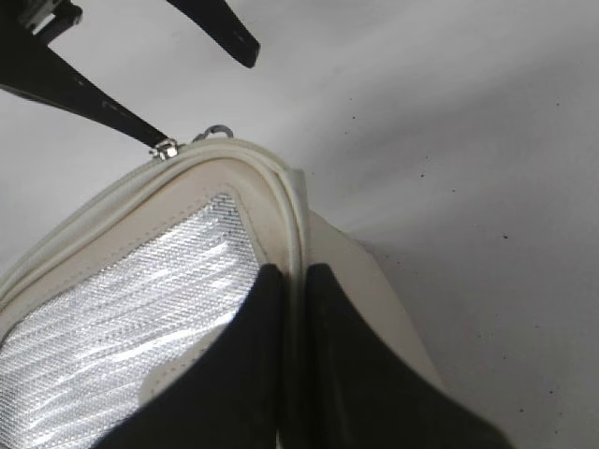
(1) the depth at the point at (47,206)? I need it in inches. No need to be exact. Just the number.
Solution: 13
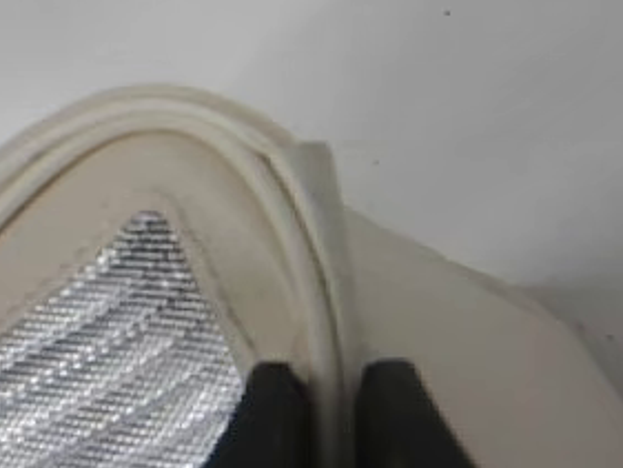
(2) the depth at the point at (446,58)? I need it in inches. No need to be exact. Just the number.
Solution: 10
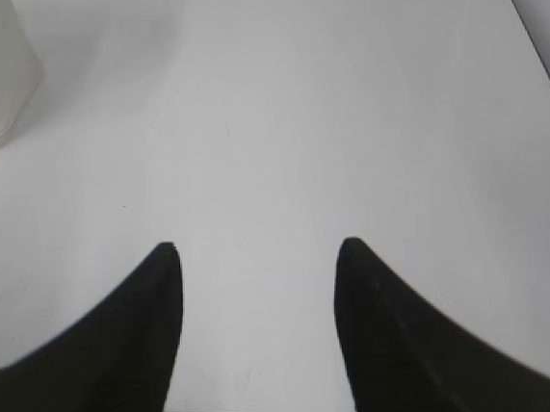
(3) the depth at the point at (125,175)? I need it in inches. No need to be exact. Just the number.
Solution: 16
